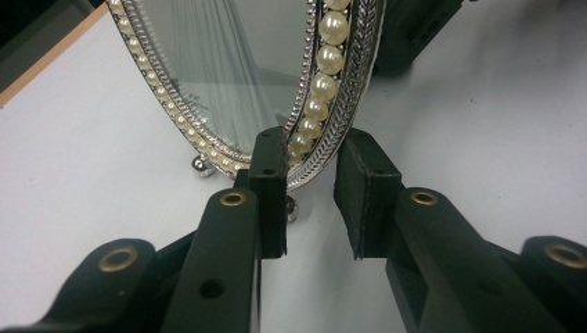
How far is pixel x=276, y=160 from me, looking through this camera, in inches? 3.5 inches
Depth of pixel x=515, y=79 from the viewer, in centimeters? 14.4 centimeters
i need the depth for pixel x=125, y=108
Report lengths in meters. 0.226 meters
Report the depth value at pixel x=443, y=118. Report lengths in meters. 0.143 meters
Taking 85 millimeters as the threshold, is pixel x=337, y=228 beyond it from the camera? Yes
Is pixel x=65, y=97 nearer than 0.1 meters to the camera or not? No
